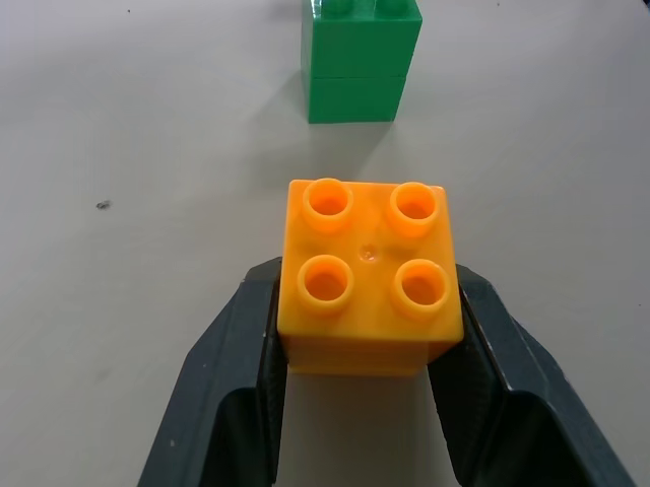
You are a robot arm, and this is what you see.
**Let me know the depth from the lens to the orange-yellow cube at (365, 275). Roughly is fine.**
7 cm.

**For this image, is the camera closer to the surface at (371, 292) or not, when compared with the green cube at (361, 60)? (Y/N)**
Y.

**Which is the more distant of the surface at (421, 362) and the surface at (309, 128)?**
The surface at (309, 128).

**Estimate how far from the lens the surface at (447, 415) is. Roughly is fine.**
8 cm.

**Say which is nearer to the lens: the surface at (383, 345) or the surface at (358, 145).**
The surface at (383, 345).

